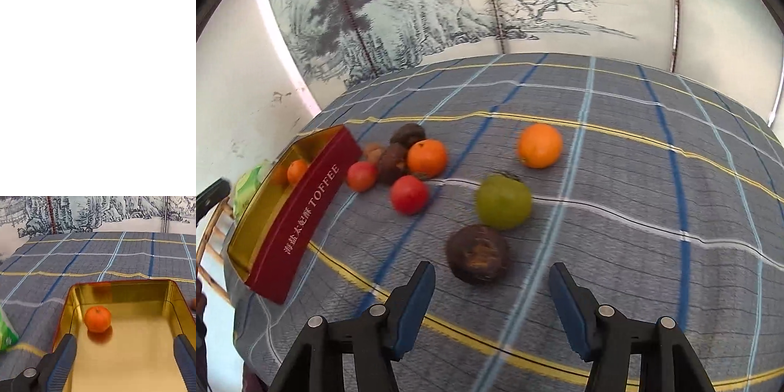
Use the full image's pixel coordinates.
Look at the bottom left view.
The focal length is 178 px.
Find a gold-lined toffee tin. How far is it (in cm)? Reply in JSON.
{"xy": [187, 314], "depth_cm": 24.2}
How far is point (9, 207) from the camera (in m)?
0.628
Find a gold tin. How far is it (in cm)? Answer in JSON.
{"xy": [129, 372], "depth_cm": 21.6}
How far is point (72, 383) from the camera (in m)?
0.200
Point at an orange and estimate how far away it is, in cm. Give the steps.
Location: (98, 319)
Endpoints: (92, 306), (104, 333)
Apparent size = √((104 - 92)² + (333 - 306)²) = 30 px
Real size ≈ 4.3 cm
Depth = focal length · real size / apparent size = 178 · 4.3 / 30 = 25.5 cm
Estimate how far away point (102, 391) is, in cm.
19.4
